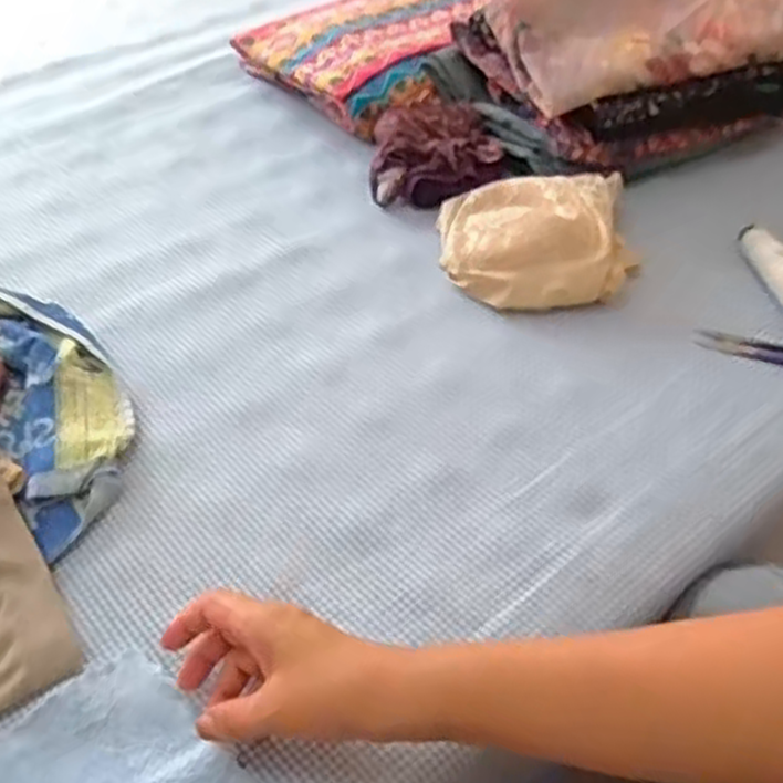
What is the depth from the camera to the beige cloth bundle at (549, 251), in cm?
74.7
